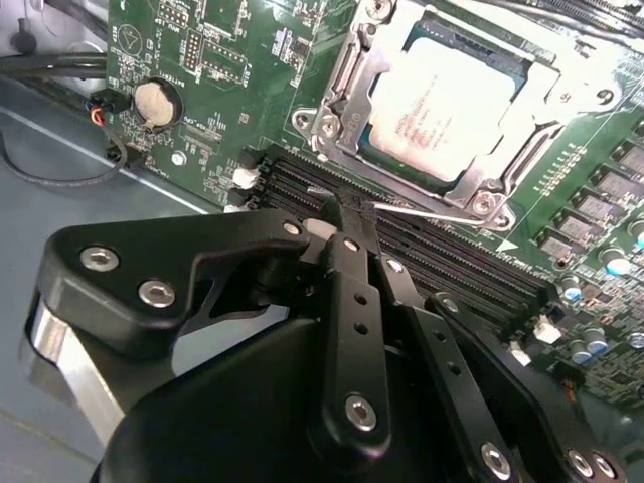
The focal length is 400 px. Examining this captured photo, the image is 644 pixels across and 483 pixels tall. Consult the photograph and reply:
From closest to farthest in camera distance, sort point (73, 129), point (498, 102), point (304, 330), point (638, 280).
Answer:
1. point (304, 330)
2. point (498, 102)
3. point (638, 280)
4. point (73, 129)

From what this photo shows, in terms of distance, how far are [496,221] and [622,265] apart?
49mm

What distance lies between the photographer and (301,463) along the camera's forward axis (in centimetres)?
5.8

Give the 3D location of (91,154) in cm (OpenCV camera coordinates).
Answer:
(-11.9, -4.4, 20.5)

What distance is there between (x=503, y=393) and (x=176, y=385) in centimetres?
7.6

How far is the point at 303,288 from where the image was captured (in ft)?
0.37

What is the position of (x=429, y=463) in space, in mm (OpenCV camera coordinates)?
(19, 38, 68)

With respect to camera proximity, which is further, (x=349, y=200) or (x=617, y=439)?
(x=617, y=439)

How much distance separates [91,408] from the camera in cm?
6.5

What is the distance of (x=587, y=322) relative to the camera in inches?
7.09

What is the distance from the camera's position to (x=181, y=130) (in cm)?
19.0

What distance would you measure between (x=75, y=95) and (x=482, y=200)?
0.708ft

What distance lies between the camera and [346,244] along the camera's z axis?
0.13 metres

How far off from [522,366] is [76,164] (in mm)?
210

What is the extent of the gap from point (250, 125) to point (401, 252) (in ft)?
0.30

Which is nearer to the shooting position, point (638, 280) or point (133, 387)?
point (133, 387)

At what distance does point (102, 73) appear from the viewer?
0.647ft

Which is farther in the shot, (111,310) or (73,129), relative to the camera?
(73,129)

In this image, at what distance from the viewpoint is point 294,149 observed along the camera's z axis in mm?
178

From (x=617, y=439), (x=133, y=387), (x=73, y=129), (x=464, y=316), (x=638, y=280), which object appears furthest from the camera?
(x=73, y=129)

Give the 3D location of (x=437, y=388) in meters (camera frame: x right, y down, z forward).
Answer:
(0.023, 0.029, 0.077)

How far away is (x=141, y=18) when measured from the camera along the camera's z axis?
167 millimetres

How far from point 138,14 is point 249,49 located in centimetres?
5.2
